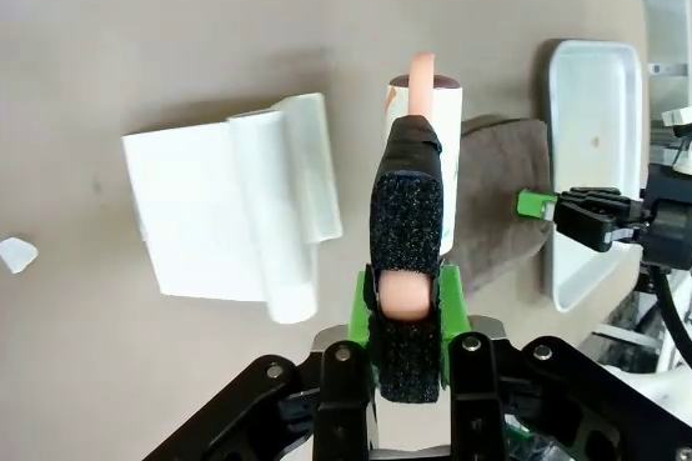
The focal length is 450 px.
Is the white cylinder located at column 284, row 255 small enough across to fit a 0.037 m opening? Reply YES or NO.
YES
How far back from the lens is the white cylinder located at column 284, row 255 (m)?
0.22 m
